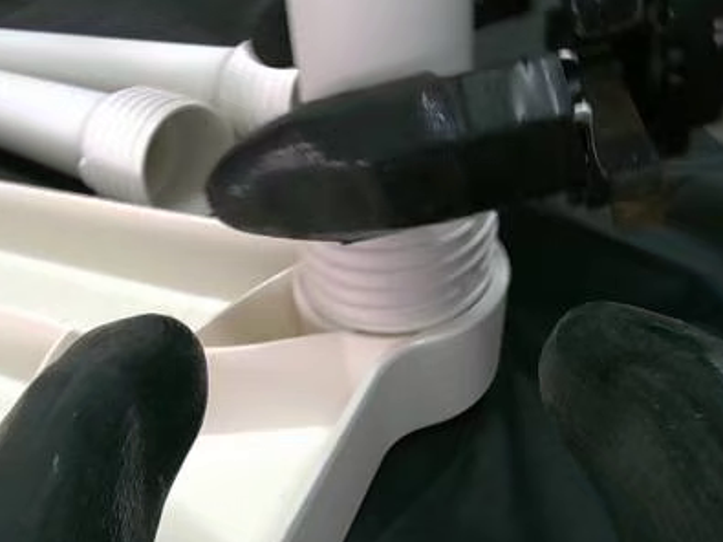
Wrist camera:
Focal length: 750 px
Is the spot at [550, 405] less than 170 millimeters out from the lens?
Yes
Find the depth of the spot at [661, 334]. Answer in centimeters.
8.0 centimeters
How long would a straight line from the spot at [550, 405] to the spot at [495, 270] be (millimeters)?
85 millimeters
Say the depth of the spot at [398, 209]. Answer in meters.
0.125 meters
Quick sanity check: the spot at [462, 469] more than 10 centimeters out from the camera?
Yes
